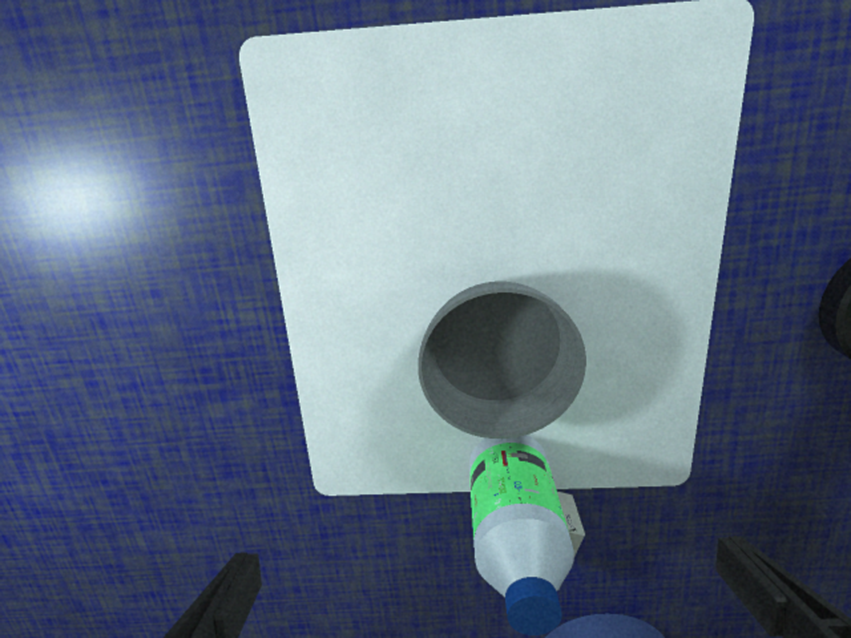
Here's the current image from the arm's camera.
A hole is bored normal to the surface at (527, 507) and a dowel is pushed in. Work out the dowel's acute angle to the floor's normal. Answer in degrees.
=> ~90°
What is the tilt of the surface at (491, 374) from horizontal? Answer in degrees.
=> ~0°
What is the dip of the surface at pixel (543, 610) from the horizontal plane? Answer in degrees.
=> ~0°
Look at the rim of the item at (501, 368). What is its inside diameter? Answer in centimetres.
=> ~10 centimetres
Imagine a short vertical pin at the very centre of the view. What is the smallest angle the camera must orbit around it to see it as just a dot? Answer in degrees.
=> ~21°
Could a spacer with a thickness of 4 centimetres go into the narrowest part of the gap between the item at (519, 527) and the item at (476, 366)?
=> no
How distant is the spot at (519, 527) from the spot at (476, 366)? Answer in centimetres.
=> ~11 centimetres
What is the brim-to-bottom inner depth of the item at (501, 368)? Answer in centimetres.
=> ~4 centimetres
